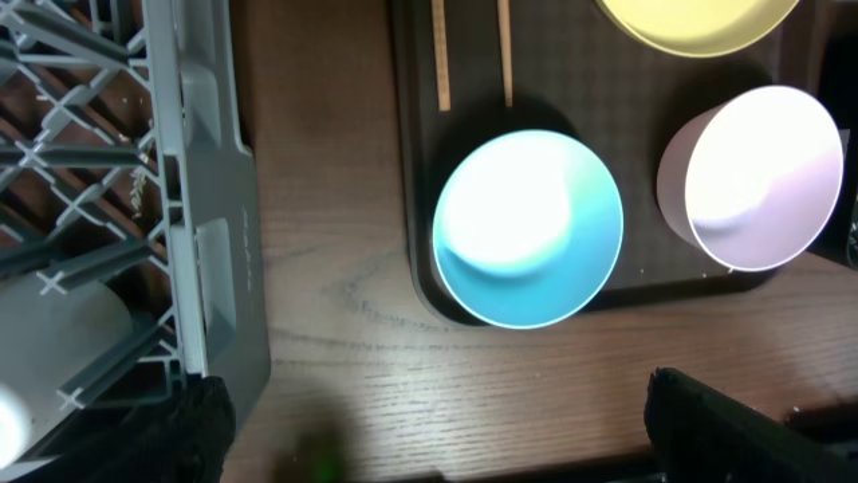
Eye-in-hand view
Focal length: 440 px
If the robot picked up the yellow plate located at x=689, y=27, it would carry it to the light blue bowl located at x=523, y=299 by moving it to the left in the frame.
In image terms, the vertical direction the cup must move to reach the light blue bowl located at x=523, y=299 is down.
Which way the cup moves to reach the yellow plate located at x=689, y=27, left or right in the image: right.
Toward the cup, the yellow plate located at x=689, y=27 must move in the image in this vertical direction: down.
